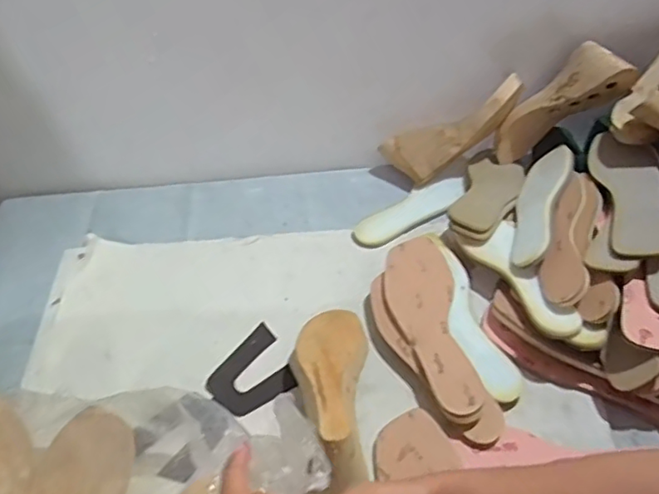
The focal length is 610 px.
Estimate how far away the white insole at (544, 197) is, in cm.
83.2
